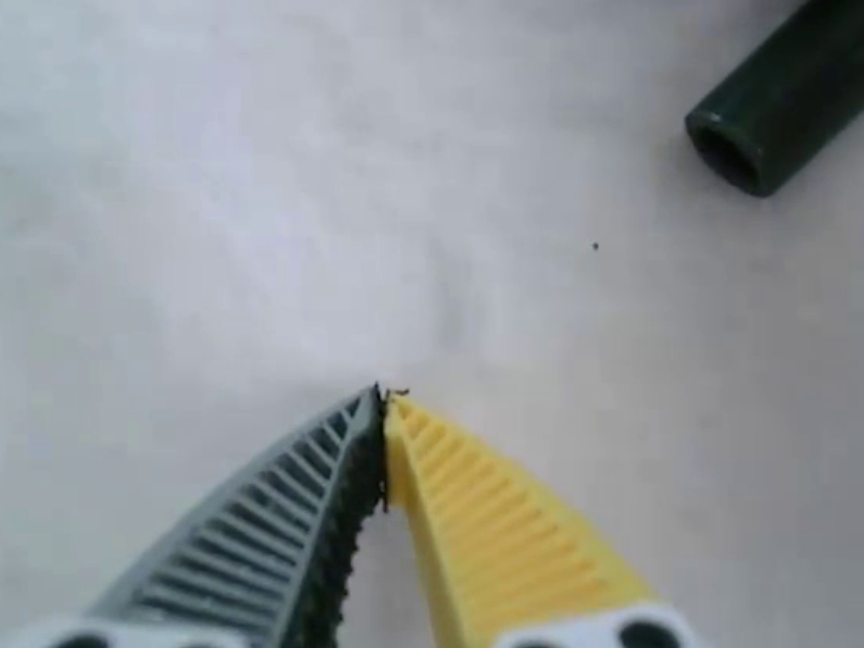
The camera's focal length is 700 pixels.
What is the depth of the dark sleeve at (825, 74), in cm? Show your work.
Real size ≈ 2.2 cm
Endpoints: (780, 27), (860, 112)
Size in the image = √((860 − 780)² + (112 − 27)²) = 117 px
Depth = focal length × real size ÷ size in the image = 700 × 2.2 ÷ 117 = 13.2 cm
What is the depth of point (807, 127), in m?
0.130
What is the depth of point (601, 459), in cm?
13.9
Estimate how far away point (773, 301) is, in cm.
13.9
